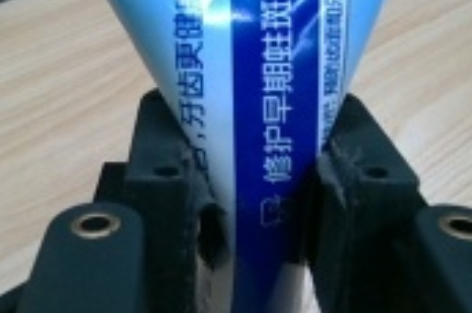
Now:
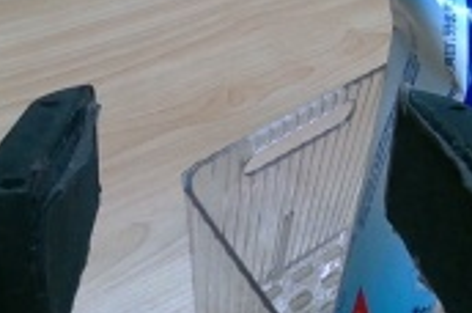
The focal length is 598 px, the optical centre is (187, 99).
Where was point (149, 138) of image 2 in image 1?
[36, 238]
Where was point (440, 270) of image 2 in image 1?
on the gripper
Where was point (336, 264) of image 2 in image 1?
out of view
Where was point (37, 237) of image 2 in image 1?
on the gripper
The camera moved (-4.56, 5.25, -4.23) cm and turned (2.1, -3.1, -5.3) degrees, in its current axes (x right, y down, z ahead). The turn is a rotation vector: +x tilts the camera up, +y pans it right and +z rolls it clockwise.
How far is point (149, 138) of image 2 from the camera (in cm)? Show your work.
Same point in image 1: (36, 238)
Lens distortion: small
Without the rotation = (36, 238) rotated by (-2.1, 3.1, 5.3) degrees = (56, 246)
Disparity in y = 246 - 138 = 108 px
Pixels from centre = 246 - 99 = 147 px
Depth = (focal length * move down - pixels from centre * move ahead) / disparity = (598 * 5.25 - 147 * (-4.23)) / 108 = (3139.5 - (-621.81)) / 108 = 3761.31 / 108 = 34.8 cm
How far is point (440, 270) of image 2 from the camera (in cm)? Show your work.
Same point in image 1: it moves with the camera, so can't triangulate
Depth by eye ≈ 8.3 cm
